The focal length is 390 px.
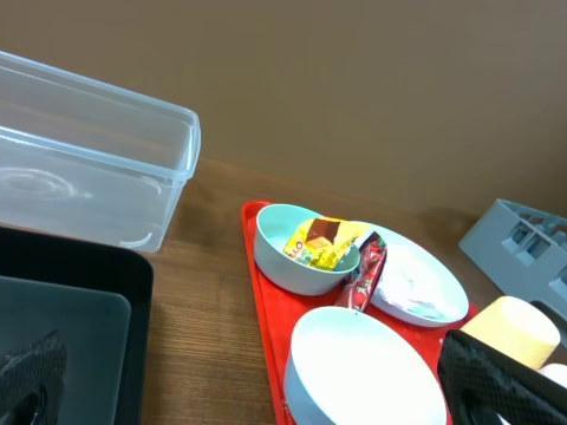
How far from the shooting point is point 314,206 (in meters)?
0.612

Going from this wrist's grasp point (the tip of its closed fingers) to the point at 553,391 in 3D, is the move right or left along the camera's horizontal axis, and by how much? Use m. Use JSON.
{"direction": "right", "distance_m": 0.053}

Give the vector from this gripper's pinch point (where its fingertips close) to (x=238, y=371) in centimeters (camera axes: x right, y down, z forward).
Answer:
(-2.8, 9.0, 20.2)

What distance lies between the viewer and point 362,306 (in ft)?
1.186

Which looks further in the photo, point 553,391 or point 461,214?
point 461,214

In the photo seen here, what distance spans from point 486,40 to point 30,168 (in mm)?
632

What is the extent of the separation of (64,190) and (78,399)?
170mm

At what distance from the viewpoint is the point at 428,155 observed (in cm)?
68.6

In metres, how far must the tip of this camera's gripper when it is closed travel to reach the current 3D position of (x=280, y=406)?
0.213

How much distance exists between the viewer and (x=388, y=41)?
1.874 ft

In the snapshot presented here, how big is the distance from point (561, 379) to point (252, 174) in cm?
45.8

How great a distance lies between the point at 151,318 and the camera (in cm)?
30.6

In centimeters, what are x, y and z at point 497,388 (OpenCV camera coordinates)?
(4.1, 3.4, 7.6)

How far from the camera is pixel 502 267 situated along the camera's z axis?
0.623 meters

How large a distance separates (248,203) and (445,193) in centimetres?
41.8

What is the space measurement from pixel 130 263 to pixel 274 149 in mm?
377

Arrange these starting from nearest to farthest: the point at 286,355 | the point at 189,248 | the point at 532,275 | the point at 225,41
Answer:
the point at 286,355 → the point at 189,248 → the point at 225,41 → the point at 532,275

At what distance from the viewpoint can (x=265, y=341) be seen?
0.325 m

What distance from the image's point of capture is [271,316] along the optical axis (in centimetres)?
36.0

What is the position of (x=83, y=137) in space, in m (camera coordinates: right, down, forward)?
(-0.242, -0.091, 0.445)

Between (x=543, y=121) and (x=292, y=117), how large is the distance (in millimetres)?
444

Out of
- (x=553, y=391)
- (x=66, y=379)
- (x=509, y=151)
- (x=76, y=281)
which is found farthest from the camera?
(x=509, y=151)

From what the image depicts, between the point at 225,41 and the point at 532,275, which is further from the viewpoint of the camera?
the point at 532,275

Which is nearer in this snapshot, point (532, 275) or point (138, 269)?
point (138, 269)

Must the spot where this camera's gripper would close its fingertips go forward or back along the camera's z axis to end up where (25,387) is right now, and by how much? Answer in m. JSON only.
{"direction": "back", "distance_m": 0.020}

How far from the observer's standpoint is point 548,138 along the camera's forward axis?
0.712 meters

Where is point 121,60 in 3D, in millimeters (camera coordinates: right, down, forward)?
(-227, -212, 518)
